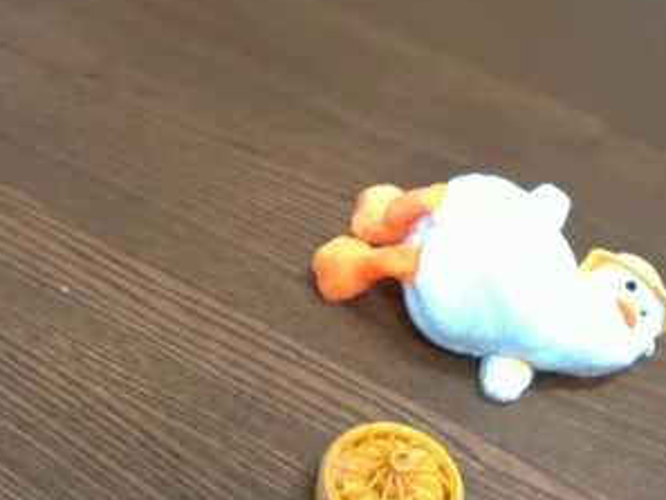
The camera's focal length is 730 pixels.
[request] Find the real distance, not the image one, between the spot at pixel 198,169 and the spot at pixel 68,359.
[reply] Roughly 15.2 cm.
[request] Say the depth of the spot at pixel 113,61.
[reply] 48.6 cm.
[request] Which sits closer to the camera, the spot at pixel 68,359 or the spot at pixel 375,106, in this frame?
[reply] The spot at pixel 68,359 is the nearer one.
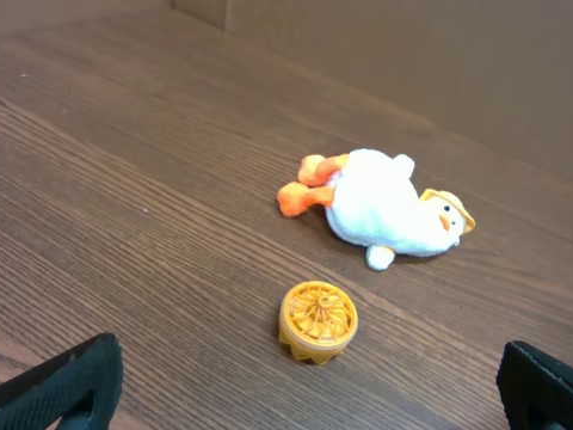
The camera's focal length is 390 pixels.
[request] Find the real distance, not the image one, between the spot at pixel 533,30 and the spot at pixel 247,126.
[reply] Roughly 37.5 cm.
[request] Say the depth of the spot at pixel 247,126.
[reply] 45.1 cm.
[request] Which sits closer to the camera, the spot at pixel 91,320 or the spot at pixel 536,114, in this frame?
[reply] The spot at pixel 91,320 is the nearer one.
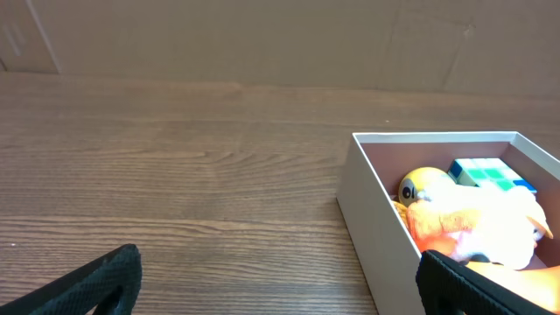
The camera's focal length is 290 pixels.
[request] Find the real distance, not the image one, between the spot at pixel 165,80 and the spot at pixel 387,251.
[reply] Roughly 53.9 cm.
[request] Say the depth of the spot at pixel 485,270.
[reply] 20.7 cm.
[request] Which sits closer to the camera, the spot at pixel 337,291 or the spot at pixel 165,80, in this frame?
[reply] The spot at pixel 337,291 is the nearer one.
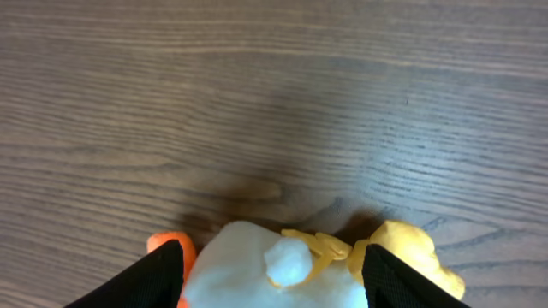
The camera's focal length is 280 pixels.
[request] Find the real distance, not the image one, between the spot at pixel 418,203 and the spot at pixel 382,118.
[reply] Roughly 5.8 cm.
[request] Say the depth of the spot at pixel 418,203.
[reply] 17.3 cm.
